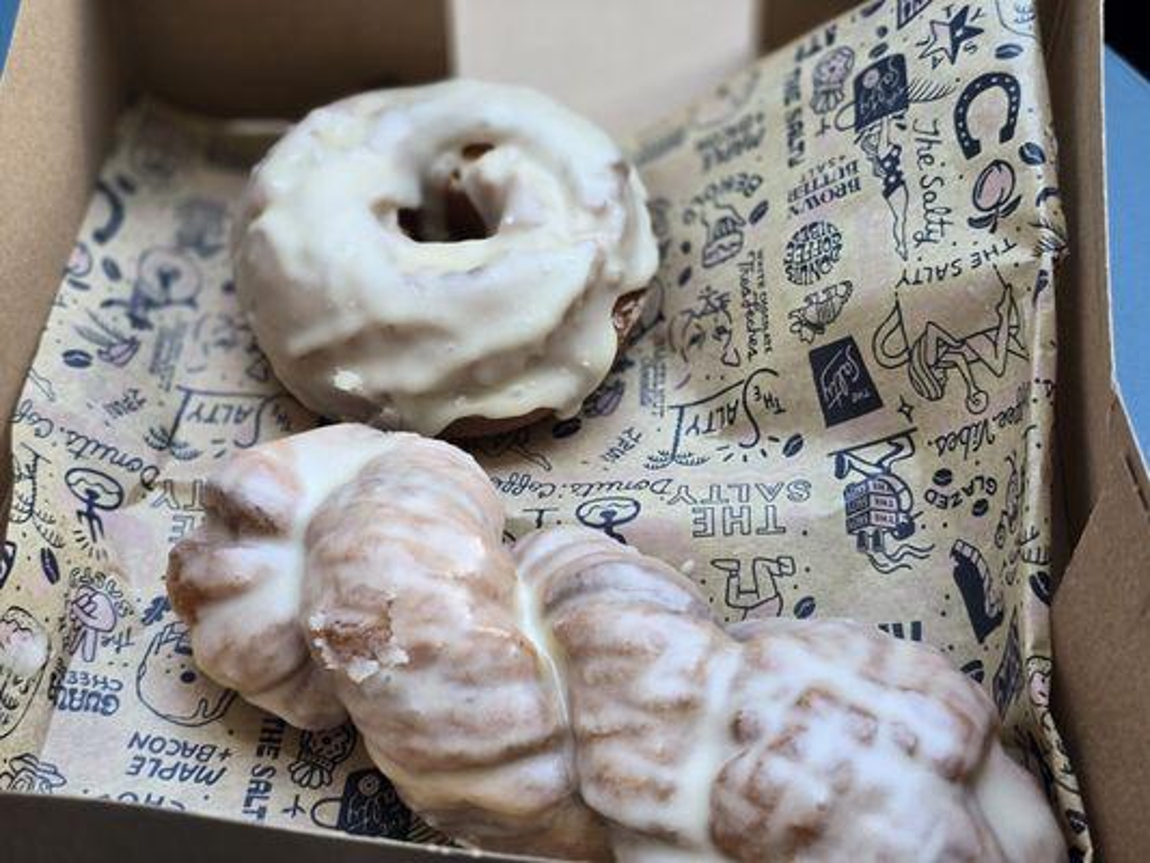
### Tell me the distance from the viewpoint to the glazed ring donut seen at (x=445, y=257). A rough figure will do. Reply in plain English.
The range from the camera to the glazed ring donut seen at (x=445, y=257) is 20 inches.

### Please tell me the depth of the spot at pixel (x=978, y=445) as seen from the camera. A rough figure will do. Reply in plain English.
The picture puts the spot at pixel (x=978, y=445) at a depth of 19 inches.

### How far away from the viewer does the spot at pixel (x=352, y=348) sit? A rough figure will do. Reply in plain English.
Along the camera's viewing axis, the spot at pixel (x=352, y=348) is 20 inches out.

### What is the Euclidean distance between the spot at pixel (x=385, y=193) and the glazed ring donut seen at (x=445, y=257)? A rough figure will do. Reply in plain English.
The distance from the spot at pixel (x=385, y=193) to the glazed ring donut seen at (x=445, y=257) is 1 inch.

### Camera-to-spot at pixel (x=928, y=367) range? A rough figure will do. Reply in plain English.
The picture puts the spot at pixel (x=928, y=367) at a depth of 20 inches.

